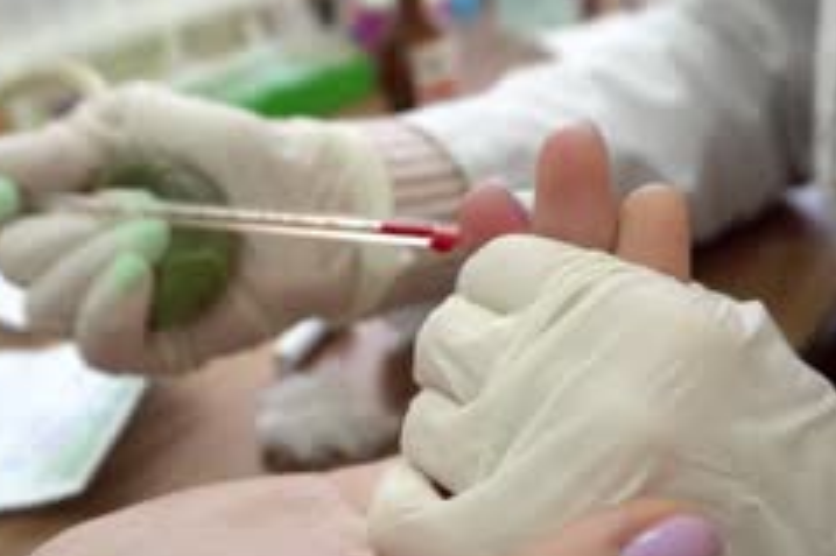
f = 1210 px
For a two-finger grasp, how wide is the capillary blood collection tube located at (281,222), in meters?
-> 0.006 m
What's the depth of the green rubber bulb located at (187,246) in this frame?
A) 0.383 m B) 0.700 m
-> A
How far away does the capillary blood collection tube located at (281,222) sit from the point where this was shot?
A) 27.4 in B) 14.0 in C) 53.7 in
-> B
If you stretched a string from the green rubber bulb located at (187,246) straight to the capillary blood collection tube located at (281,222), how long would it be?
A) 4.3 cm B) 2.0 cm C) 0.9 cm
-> A
